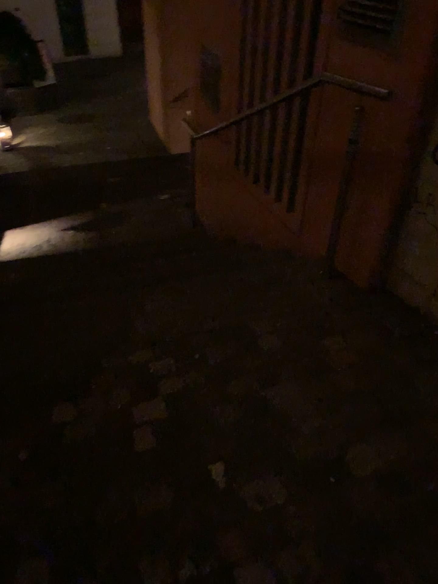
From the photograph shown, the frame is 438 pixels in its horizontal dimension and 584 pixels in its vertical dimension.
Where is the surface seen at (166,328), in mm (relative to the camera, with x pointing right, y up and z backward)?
(-213, -176, -2006)

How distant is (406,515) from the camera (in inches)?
50.7

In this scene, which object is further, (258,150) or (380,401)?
(258,150)

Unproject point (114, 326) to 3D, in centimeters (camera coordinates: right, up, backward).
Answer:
(-43, -17, -203)

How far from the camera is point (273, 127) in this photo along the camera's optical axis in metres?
2.54

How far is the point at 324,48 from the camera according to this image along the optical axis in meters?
2.08

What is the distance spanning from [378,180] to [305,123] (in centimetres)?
54

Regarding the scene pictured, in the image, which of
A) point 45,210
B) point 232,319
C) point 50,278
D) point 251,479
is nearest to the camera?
point 251,479

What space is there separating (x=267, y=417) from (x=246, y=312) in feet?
1.93

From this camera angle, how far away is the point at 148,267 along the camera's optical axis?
8.81 ft

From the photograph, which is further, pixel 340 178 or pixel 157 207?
pixel 157 207

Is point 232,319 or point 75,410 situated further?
point 232,319

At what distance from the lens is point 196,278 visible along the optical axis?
7.73ft

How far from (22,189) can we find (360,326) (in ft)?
13.0

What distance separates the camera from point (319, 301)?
7.08 feet

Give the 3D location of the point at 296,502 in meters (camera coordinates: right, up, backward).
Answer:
(0.22, -0.59, -1.34)

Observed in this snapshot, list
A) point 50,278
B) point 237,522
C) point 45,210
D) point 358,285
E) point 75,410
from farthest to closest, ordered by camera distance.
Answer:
point 45,210 > point 50,278 > point 358,285 > point 75,410 > point 237,522

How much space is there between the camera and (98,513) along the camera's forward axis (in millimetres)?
1316

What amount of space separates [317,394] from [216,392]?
35 centimetres

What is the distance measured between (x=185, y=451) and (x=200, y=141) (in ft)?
7.72

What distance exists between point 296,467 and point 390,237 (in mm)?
1120

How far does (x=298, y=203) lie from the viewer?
252 centimetres

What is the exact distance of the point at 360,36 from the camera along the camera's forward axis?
6.44ft
